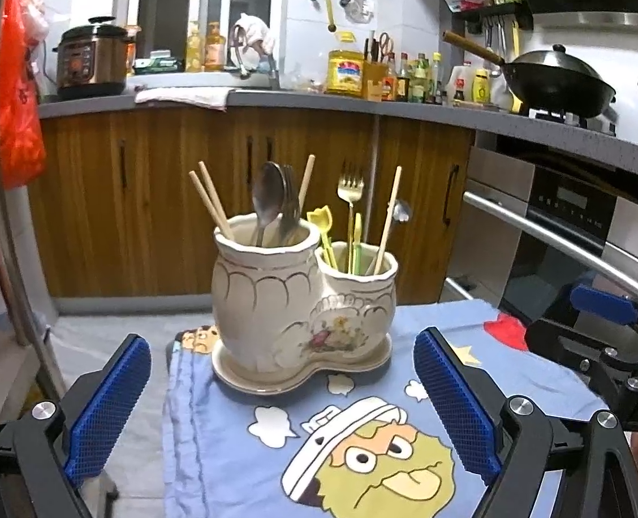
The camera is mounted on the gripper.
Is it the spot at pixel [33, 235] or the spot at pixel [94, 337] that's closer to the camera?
Pretty sure it's the spot at pixel [33, 235].
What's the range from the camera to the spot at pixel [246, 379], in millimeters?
I'd say 299 millimeters.
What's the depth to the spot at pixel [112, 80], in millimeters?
The spot at pixel [112, 80] sits about 934 millimeters away.
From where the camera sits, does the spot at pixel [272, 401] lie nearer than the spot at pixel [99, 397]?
no
